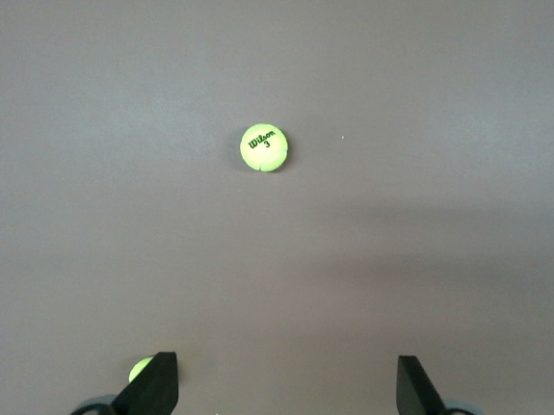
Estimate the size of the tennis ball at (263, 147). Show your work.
Physical span ≈ 6.6 cm
Edge pixels: (263, 123), (263, 170)
Span in pixels = 170 - 123 = 47 px
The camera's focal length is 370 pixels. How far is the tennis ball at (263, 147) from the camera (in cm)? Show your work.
Distance = focal length * physical span / span in pixels = 370 * 6.6 / 47 = 52.0 cm
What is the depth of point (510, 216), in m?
0.625
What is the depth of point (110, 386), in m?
0.643
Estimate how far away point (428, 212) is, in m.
0.616
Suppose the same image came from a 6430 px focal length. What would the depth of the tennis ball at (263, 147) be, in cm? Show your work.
Distance = focal length * physical span / span in pixels = 6430 * 6.6 / 47 = 902.9 cm
